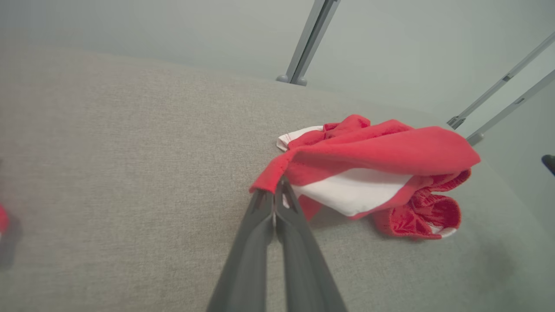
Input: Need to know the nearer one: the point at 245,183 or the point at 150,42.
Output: the point at 245,183
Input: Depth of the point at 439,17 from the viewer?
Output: 0.651 meters
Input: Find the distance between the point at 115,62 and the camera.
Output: 0.279 meters
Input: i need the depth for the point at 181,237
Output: 0.166 meters
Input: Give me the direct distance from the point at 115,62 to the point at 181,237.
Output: 0.270 meters
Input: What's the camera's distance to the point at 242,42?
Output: 0.580 meters
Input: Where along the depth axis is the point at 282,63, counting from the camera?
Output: 0.665 meters
